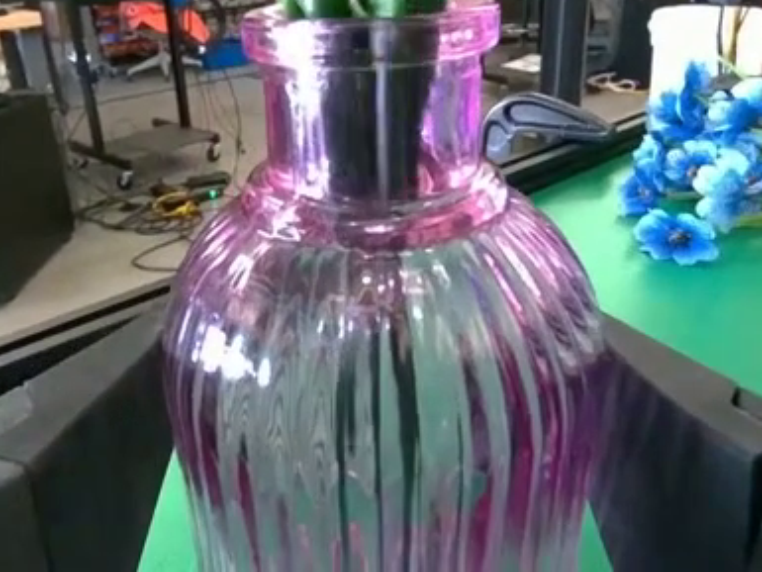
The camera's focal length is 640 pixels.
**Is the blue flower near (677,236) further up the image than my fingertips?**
Yes.

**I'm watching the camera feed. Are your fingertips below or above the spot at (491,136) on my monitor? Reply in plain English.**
In the image, the fingertips are below the spot at (491,136).

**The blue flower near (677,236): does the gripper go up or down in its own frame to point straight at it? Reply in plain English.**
Move the gripper down.

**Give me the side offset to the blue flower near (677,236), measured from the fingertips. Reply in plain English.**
Maybe 6.0 inches right.

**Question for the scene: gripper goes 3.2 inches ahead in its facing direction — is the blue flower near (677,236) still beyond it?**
Yes.

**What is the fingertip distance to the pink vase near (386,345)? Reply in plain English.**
1.5 inches away.

